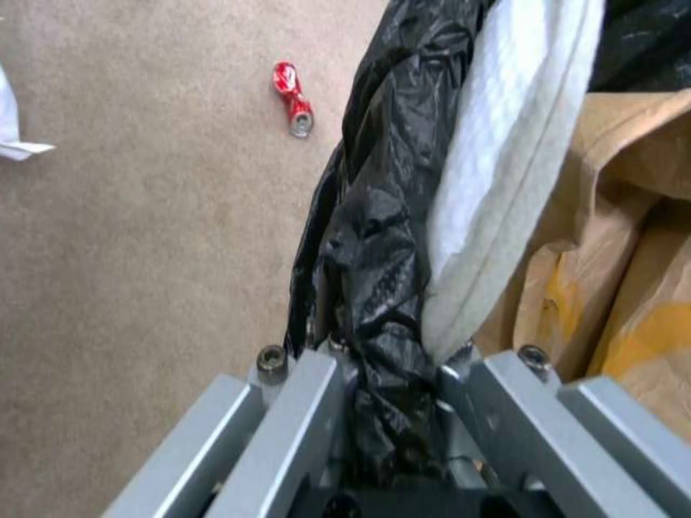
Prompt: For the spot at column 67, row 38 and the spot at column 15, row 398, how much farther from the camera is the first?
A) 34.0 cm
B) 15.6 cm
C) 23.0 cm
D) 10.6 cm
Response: C

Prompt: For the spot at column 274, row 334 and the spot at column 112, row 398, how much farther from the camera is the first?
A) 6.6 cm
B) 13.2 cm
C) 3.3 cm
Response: B

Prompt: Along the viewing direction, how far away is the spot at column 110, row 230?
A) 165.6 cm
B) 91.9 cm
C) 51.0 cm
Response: C

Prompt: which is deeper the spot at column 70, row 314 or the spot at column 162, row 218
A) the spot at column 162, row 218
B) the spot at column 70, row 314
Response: A

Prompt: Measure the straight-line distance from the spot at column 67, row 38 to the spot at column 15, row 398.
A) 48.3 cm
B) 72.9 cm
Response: A

